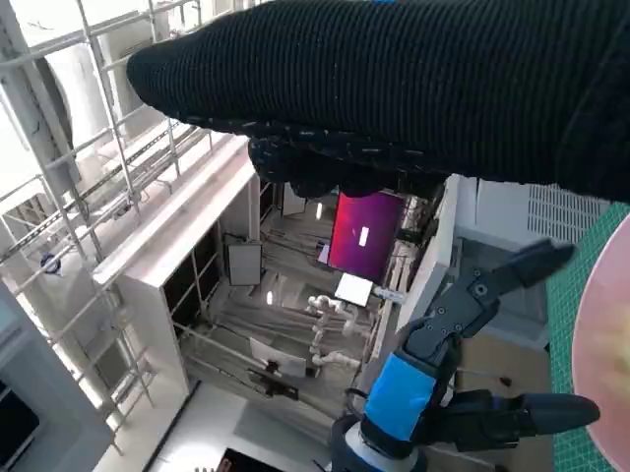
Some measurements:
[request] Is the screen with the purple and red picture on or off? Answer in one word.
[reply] On
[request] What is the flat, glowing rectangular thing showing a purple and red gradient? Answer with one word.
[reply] Screen
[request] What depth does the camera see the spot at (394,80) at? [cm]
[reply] 7.6 centimetres.
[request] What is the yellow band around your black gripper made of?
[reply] The band around the black gripper is blue, not yellow.
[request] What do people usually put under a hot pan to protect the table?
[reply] A trivet
